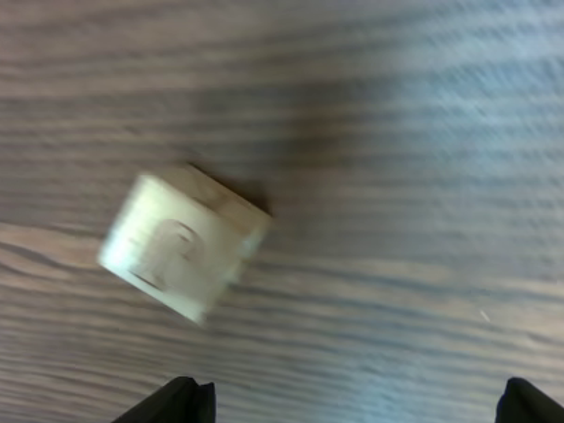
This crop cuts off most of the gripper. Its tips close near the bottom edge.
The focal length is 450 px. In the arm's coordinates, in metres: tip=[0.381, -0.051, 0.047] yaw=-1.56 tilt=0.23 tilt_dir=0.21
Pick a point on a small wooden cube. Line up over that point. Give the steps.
Small wooden cube: at (188, 233)
Where the gripper would land: (344, 311)
Offset right in the picture ≈ -0.040 m
Offset up in the picture ≈ 0.031 m
Picture right, in the arm's axes = (cos(yaw), sin(yaw)) = (cos(-1.56), sin(-1.56)) = (0.011, -1.000)
Picture up, in the arm's axes = (-sin(yaw), cos(yaw)) = (1.000, 0.011)
Move = offset right × picture right + offset up × picture up = -0.040 × (0.011, -1.000) + 0.031 × (1.000, 0.011) = (0.031, 0.040) m
Target = tip + move = (0.381, -0.051) + (0.031, 0.040) = (0.412, -0.011) m
Length of the move = √(0.031² + 0.040²) = 0.051 m
Lined up to begin with (within 0.02 m)? 0.051 ≥ 0.02, so no
